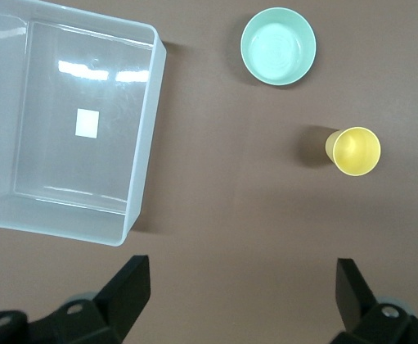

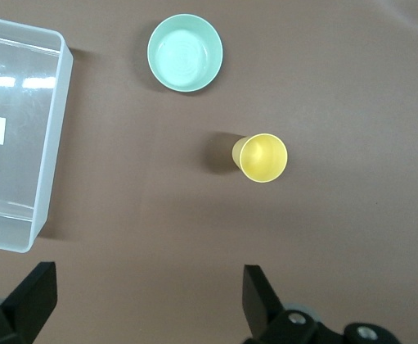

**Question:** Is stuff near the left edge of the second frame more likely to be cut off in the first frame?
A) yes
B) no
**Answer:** B

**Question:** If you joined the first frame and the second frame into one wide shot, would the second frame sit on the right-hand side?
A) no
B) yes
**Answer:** B

